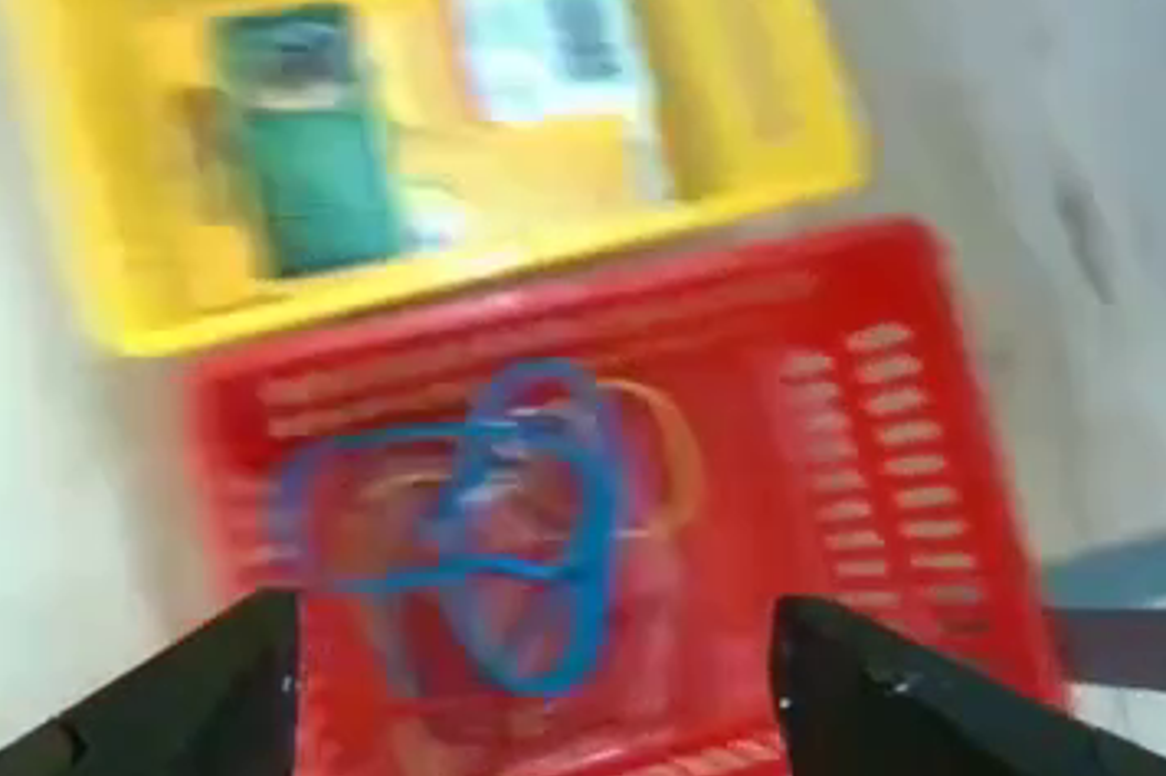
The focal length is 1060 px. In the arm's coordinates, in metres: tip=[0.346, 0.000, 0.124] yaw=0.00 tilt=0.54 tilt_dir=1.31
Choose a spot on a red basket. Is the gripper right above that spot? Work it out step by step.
Red basket: at (604, 581)
Spot straight below the gripper: (401, 626)
Error right in the picture ≈ 0.044 m
Error up in the picture ≈ 0.010 m
Picture right, in the arm's axes = (cos(yaw), sin(yaw)) = (cos(0.00), sin(0.00)) = (1.000, 0.000)
Picture up, in the arm's axes = (-sin(yaw), cos(yaw)) = (0.000, 1.000)
Move = error right × picture right + error up × picture up = 0.044 × (1.000, 0.000) + 0.010 × (0.000, 1.000) = (0.044, 0.010) m
Target = tip + move = (0.346, 0.000) + (0.044, 0.010) = (0.390, 0.010) m
Distance to move = √(0.044² + 0.010²) = 0.045 m
Lined up (within 0.02 m)? 0.045 ≥ 0.02, so no
